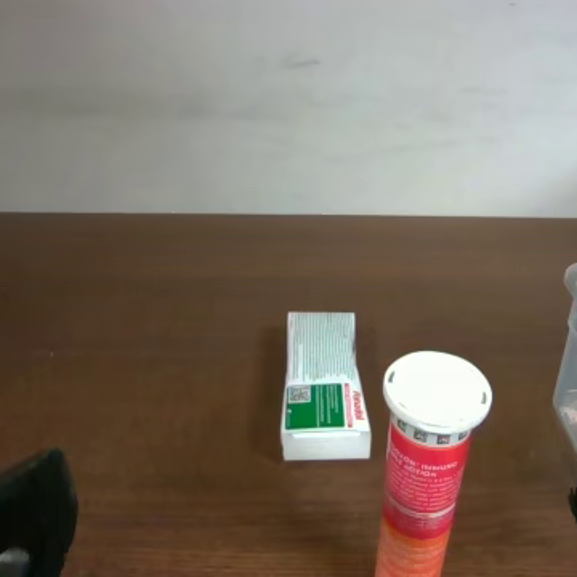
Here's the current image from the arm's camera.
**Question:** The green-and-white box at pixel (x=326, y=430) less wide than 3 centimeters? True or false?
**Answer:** false

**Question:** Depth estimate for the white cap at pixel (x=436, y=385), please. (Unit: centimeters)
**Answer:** 16.4

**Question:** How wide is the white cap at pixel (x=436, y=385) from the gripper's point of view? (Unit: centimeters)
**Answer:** 3.3

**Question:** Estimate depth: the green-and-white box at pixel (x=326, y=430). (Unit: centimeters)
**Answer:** 29.4

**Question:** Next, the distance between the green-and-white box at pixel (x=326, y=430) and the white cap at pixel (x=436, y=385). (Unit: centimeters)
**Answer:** 14.3

